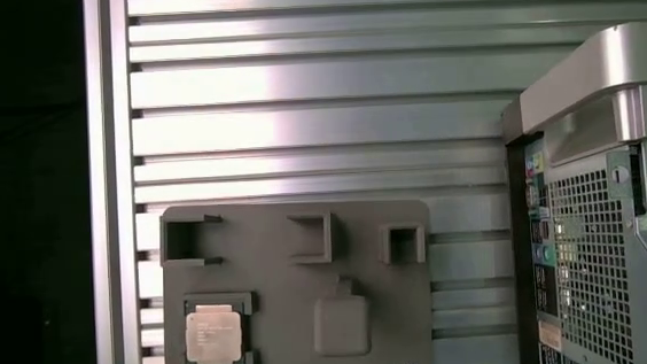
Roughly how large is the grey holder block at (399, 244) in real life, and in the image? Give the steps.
True size ≈ 3.4 cm
Edge pixels: (380, 244), (426, 244)
Size in pixels = 426 − 380 = 46 px
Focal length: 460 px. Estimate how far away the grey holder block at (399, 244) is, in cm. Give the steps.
Depth = focal length × true size / size in pixels = 460 × 3.4 / 46 = 34.0 cm
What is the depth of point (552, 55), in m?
0.388
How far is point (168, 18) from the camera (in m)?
0.385
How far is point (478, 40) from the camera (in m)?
0.388
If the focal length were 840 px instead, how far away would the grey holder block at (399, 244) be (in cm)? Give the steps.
Depth = focal length × true size / size in pixels = 840 × 3.4 / 46 = 62.1 cm
